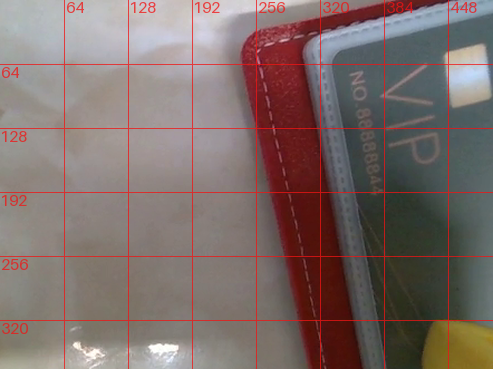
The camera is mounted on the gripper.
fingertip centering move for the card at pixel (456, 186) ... Right 5.2 cm, then up 3.1 cm.
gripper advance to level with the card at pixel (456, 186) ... 1.2 cm.
